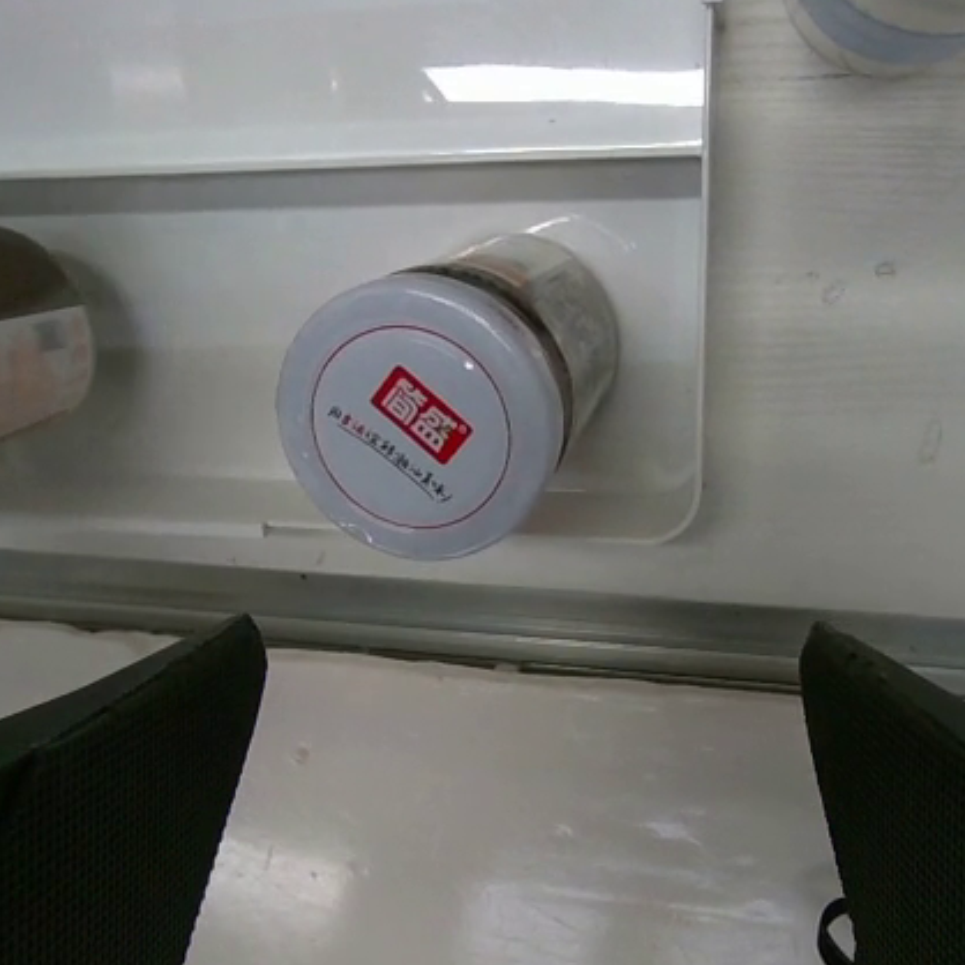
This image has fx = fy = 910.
<question>Distance, please: fingertips to the white tray at x=236, y=148.
A. 44.6 centimetres B. 98.0 centimetres C. 20.3 centimetres</question>
<answer>C</answer>
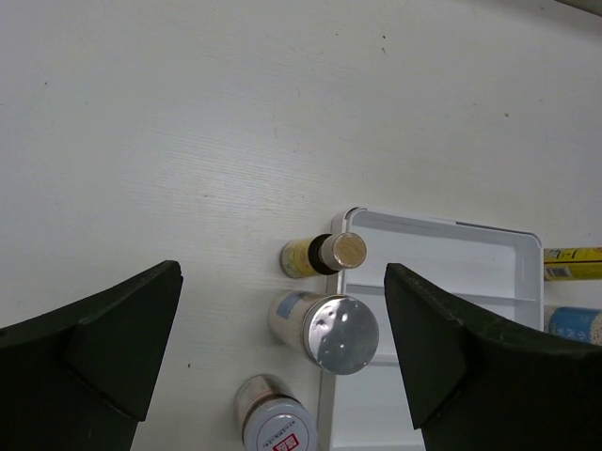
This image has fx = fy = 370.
<question>Distance, please: fingertips to the white tray at x=492, y=267.
A. 42.9 centimetres B. 24.8 centimetres</question>
<answer>A</answer>
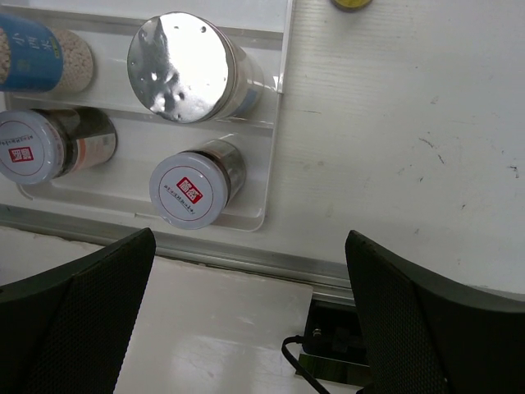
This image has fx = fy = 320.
<question>Distance, please: fingertips to the white tray at x=113, y=186.
A. 104.5 centimetres B. 27.0 centimetres C. 42.4 centimetres D. 66.5 centimetres</question>
<answer>B</answer>
